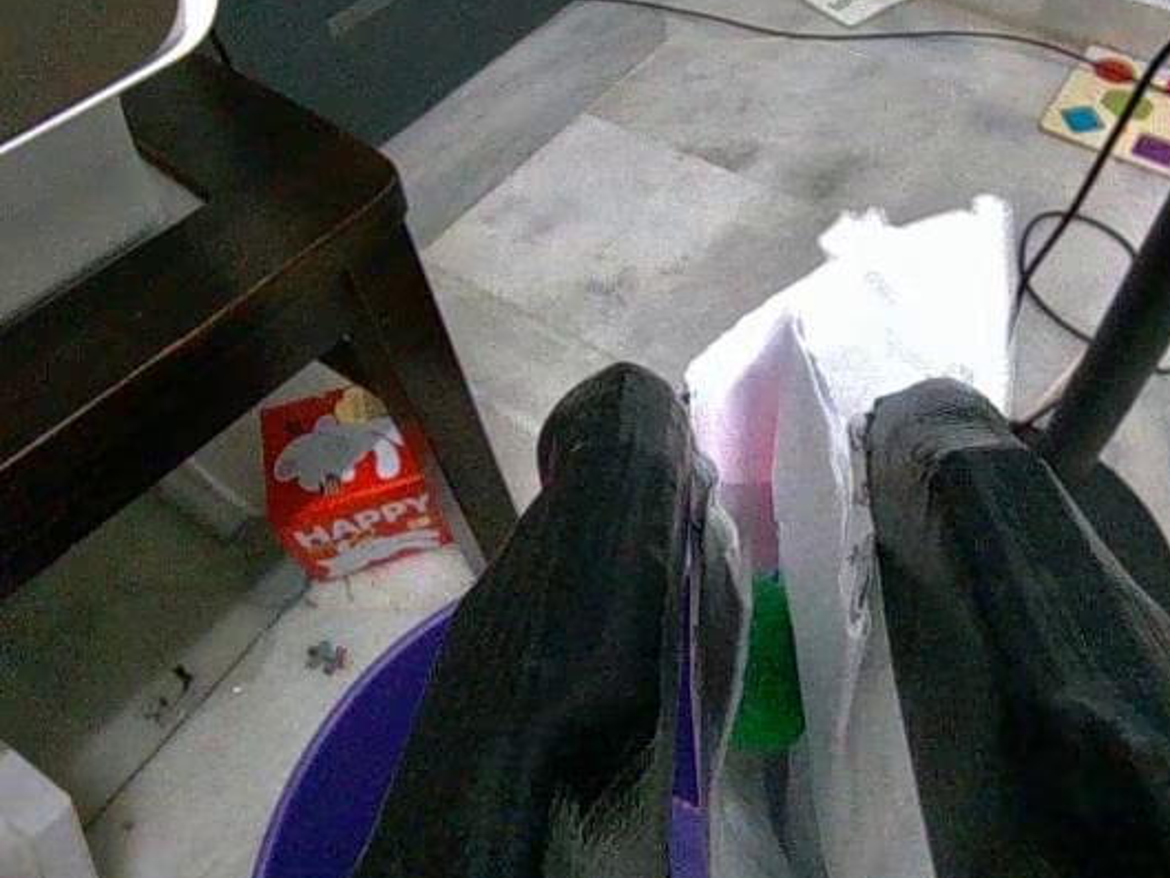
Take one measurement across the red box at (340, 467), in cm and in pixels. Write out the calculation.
Physical span ≈ 14.1 cm
Endpoints: (319, 397), (370, 562)
Span in pixels = sqrt((370 - 319)^2 + (562 - 397)^2) = 173 px
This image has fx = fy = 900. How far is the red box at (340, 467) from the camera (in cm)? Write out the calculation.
Distance = focal length * physical span / span in pixels = 900 * 14.1 / 173 = 73.4 cm
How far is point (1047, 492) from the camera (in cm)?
7.2
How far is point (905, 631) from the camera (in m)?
0.079
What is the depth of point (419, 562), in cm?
76.6
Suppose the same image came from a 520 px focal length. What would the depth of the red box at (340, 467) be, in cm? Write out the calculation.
Distance = focal length * physical span / span in pixels = 520 * 14.1 / 173 = 42.4 cm
